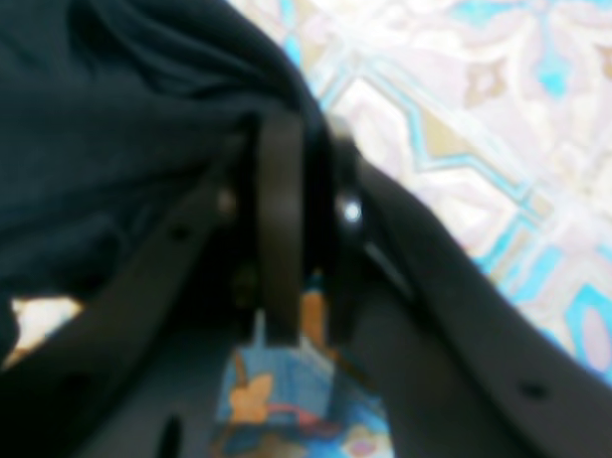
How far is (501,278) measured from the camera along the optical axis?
16.9cm

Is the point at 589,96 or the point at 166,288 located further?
the point at 589,96

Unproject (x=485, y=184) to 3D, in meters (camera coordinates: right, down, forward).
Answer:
(0.056, -0.014, 0.170)

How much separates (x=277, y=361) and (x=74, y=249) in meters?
0.068

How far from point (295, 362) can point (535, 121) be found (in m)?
0.106

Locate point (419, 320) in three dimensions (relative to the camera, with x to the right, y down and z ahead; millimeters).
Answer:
(15, 12, 73)

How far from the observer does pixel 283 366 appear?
0.169 metres

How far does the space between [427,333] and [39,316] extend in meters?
0.119

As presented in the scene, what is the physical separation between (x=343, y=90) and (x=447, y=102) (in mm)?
33

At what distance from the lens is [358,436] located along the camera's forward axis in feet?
0.552

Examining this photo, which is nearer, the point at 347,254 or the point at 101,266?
the point at 347,254

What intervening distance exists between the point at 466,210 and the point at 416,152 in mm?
24

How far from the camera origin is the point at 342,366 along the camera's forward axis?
16.8cm

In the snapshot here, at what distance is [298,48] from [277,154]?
0.087m

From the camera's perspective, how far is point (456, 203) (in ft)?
0.558

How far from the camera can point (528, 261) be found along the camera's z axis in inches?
6.65

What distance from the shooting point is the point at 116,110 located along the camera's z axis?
0.468ft

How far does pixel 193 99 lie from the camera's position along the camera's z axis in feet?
0.472

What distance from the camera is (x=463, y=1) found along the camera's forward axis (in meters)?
0.171

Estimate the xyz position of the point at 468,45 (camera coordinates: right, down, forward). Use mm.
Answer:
(52, -59, 171)
